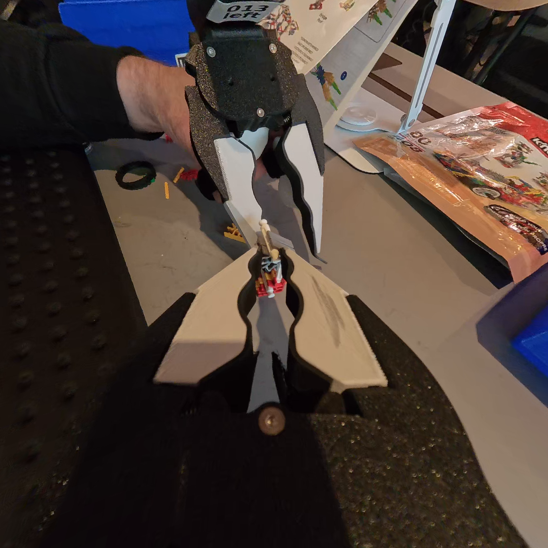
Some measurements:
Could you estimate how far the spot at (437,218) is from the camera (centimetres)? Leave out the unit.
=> 26.7
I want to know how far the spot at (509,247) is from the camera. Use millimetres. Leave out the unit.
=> 218
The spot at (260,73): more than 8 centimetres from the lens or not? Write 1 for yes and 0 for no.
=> 1
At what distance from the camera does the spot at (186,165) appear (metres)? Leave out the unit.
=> 0.296
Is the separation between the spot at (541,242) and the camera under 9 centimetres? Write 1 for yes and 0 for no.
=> 0
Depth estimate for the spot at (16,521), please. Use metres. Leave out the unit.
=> 0.120
